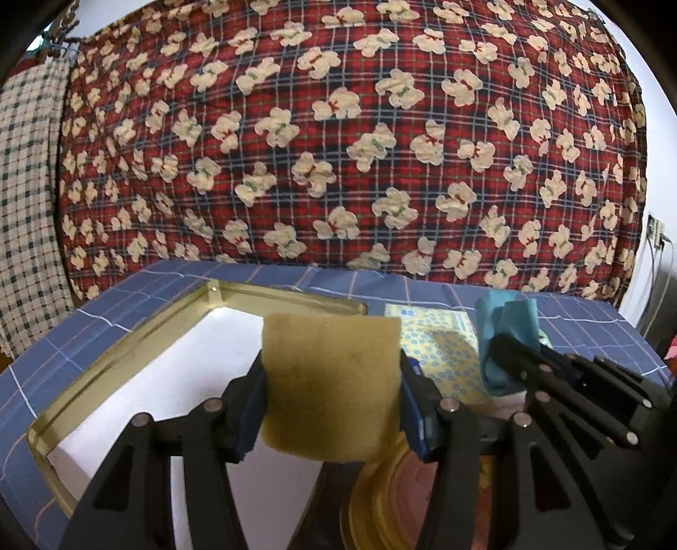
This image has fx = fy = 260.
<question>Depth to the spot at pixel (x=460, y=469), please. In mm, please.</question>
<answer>48 mm.</answer>
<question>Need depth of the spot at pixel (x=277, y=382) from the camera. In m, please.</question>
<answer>0.097 m.</answer>
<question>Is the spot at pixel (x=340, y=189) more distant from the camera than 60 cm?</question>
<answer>No.</answer>
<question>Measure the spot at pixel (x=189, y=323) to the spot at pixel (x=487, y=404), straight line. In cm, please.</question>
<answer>29.9 cm.</answer>
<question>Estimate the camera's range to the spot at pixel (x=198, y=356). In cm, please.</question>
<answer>23.3 cm.</answer>
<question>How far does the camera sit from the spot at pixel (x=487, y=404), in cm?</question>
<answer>13.8 cm.</answer>
